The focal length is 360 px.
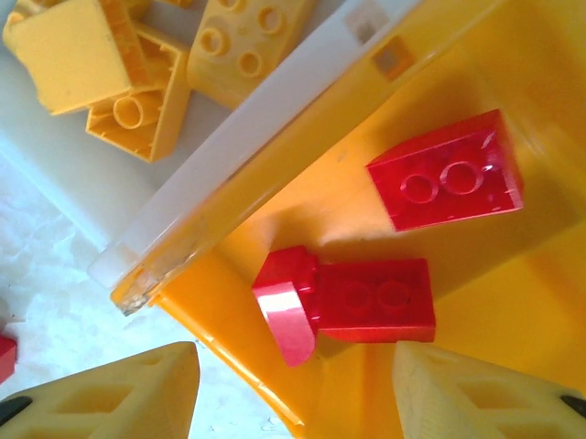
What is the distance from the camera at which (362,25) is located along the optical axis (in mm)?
72

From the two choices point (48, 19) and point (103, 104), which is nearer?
point (48, 19)

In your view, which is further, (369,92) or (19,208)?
(19,208)

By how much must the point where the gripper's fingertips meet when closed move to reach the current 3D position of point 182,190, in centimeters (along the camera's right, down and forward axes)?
(-3.0, -4.4, 0.2)

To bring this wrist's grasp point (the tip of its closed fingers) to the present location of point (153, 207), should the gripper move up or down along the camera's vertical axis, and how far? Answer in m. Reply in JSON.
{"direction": "up", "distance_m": 0.040}

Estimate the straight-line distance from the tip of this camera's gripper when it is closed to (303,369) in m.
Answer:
0.103

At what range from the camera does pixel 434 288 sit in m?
0.174

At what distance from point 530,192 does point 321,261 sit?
9.6 cm

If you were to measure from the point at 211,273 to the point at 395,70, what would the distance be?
0.436 feet

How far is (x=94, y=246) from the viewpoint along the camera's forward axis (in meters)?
0.211

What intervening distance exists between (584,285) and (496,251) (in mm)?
34

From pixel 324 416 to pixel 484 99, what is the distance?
157 mm

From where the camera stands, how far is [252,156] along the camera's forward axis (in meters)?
0.087

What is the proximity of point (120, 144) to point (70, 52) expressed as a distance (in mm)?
37

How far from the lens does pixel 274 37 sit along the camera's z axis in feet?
0.413

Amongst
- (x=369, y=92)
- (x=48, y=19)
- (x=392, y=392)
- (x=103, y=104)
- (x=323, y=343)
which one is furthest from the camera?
(x=323, y=343)

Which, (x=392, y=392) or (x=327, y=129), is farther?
(x=392, y=392)

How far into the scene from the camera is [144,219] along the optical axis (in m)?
0.101

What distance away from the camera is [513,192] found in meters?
0.125

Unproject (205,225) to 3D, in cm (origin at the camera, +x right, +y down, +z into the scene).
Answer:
(-2.3, 0.1, 9.7)

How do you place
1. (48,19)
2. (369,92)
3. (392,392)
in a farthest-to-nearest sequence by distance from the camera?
(392,392)
(48,19)
(369,92)

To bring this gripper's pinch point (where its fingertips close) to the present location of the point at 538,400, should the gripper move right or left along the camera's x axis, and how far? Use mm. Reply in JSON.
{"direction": "right", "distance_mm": 42}

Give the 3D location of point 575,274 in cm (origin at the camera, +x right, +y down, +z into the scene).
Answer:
(11.0, 2.0, 13.8)

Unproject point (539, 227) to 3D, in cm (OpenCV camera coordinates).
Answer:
(10.6, 0.2, 15.3)

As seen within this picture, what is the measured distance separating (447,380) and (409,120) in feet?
0.351

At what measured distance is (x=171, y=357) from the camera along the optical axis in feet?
0.260

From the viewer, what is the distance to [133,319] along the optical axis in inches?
9.00
